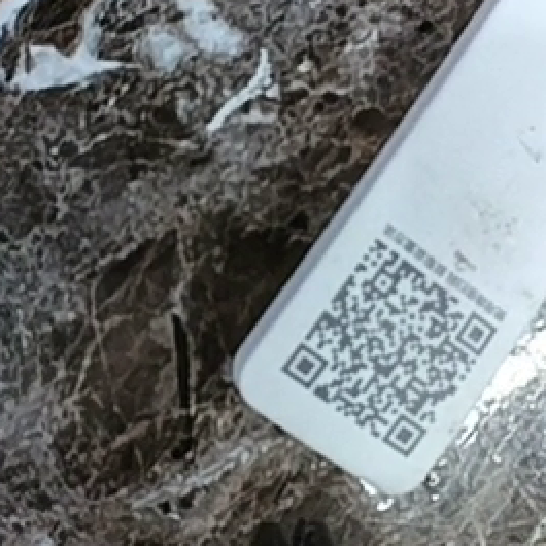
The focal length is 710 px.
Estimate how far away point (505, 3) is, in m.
0.116
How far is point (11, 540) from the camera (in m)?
0.115
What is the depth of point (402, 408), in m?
0.105
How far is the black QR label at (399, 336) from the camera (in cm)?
10.9
